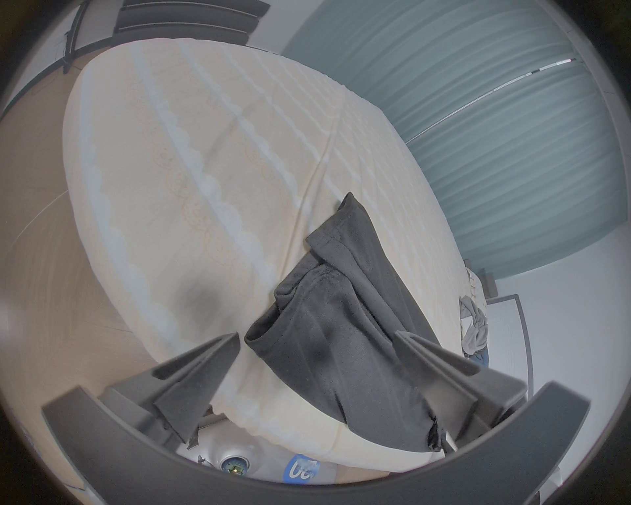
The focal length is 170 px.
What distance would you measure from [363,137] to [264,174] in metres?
0.366

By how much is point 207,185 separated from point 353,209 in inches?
5.79

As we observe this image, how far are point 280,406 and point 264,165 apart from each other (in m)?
0.204

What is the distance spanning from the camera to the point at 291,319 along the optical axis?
0.117 metres

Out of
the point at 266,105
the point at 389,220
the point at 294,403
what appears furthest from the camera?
the point at 389,220

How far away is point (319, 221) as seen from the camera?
175 millimetres

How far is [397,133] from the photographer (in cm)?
92.7

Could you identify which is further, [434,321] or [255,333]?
[434,321]

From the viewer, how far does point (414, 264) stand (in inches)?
12.56

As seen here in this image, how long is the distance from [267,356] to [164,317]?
0.069 metres

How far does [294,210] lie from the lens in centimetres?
15.8

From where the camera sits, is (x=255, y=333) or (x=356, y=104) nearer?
(x=255, y=333)

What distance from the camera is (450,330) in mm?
406

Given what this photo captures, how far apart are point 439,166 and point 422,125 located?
1.200 feet

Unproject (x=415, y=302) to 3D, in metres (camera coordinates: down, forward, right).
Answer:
(0.083, 0.251, 0.167)

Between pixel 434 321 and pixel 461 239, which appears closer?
pixel 434 321

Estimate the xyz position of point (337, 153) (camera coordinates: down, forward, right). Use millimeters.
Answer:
(-161, 250, 36)

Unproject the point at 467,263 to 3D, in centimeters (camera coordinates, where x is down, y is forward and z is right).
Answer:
(10.7, 137.7, 156.8)

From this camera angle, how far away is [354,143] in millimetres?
318

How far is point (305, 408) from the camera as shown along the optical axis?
0.105 m

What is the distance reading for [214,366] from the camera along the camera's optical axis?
6.3 centimetres

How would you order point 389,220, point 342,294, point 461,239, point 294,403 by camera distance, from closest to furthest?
point 294,403 → point 342,294 → point 389,220 → point 461,239

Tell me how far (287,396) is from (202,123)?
0.797 feet
